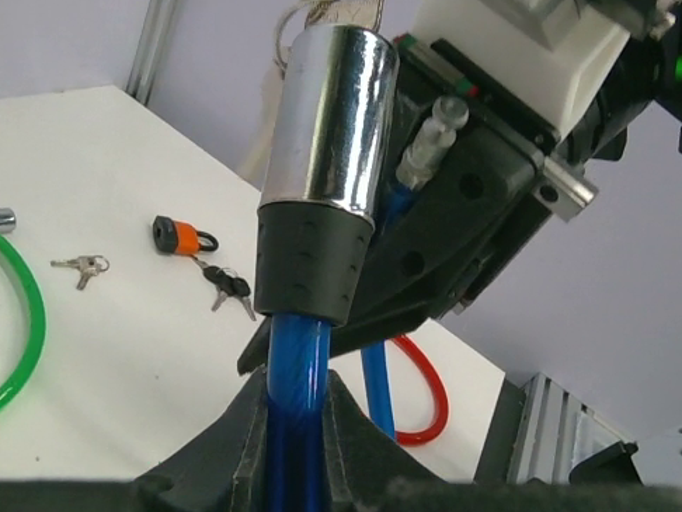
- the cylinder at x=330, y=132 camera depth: 4.4 in.
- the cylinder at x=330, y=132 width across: 0.9 in.
